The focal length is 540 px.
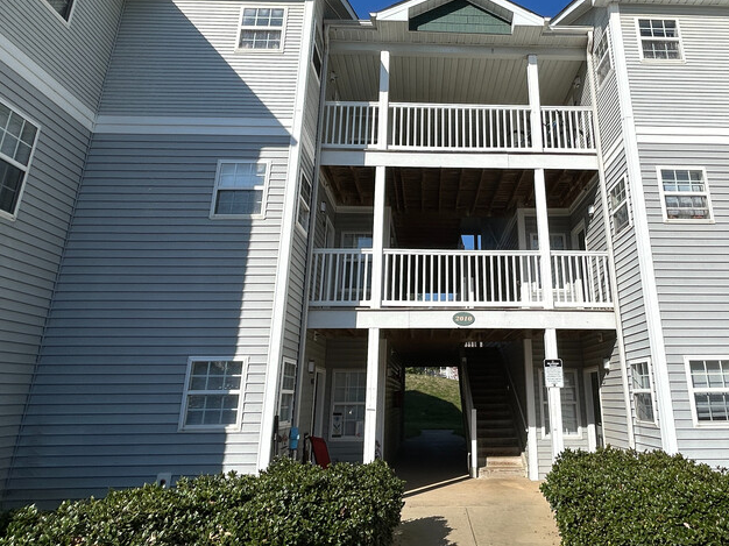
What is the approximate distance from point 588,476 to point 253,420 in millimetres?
4976

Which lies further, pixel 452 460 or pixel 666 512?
pixel 452 460

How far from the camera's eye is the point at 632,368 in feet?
30.0

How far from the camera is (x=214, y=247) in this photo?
30.9ft

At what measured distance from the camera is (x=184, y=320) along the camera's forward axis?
30.1 feet

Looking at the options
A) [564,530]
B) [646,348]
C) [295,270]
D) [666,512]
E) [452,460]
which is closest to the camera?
[666,512]

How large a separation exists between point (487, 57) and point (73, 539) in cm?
1079

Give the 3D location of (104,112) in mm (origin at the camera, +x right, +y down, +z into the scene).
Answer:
(-4469, -2931, 10076)

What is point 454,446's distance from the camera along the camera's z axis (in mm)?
18899

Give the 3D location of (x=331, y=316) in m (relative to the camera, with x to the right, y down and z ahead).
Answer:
(-0.50, 0.71, 10.24)

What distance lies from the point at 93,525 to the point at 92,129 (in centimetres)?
725

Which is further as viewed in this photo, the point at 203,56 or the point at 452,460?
the point at 452,460

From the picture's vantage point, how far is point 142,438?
8.90 meters

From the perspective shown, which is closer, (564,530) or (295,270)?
(564,530)

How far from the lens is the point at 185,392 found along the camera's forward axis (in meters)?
8.95

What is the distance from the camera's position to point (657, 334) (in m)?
8.15

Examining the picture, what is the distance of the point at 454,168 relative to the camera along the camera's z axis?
10842 millimetres

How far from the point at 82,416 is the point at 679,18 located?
1256 centimetres

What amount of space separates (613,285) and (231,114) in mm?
7770

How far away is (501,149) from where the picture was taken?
411 inches

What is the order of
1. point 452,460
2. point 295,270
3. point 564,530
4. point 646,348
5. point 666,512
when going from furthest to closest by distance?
point 452,460
point 295,270
point 646,348
point 564,530
point 666,512

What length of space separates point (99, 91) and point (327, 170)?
4.35 meters

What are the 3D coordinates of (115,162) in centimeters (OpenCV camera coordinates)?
(-414, -200, 987)
